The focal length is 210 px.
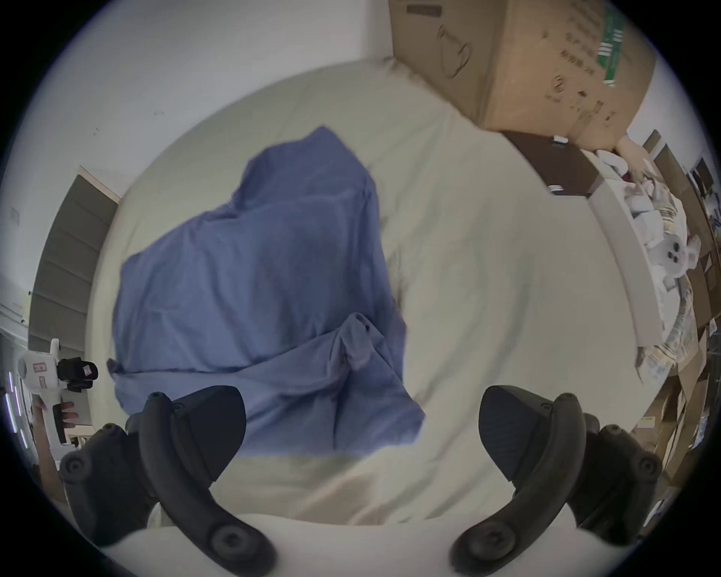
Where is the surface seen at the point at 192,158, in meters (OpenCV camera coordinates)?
(-0.529, -0.410, 0.447)

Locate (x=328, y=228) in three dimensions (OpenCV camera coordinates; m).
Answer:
(-0.041, -0.076, 0.260)

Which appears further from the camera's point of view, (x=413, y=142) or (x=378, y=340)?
(x=413, y=142)

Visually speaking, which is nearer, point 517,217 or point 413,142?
point 517,217

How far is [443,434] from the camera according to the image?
173 mm

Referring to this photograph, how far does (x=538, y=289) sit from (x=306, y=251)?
0.952ft

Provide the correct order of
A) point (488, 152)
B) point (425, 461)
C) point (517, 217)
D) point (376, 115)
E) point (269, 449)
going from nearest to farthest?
point (425, 461) < point (269, 449) < point (517, 217) < point (488, 152) < point (376, 115)

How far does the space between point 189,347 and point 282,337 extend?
6.58 inches

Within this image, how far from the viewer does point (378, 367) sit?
8.01 inches

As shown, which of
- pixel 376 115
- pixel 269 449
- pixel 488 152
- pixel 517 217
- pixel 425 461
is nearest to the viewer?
pixel 425 461

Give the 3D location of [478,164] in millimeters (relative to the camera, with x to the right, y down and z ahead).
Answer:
(186, -196, 267)

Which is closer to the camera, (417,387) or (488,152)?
(417,387)

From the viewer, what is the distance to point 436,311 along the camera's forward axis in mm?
212

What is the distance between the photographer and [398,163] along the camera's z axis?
11.11 inches

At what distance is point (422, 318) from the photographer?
0.212 meters

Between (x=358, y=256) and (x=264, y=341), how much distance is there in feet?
0.483

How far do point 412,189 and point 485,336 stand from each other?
20.4 centimetres

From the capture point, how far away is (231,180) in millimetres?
338

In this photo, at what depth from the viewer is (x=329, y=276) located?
0.240 m

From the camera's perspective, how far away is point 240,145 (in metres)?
0.387

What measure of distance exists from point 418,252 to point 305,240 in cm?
13.9

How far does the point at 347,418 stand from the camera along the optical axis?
19.1 cm

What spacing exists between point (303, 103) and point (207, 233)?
43.0 cm
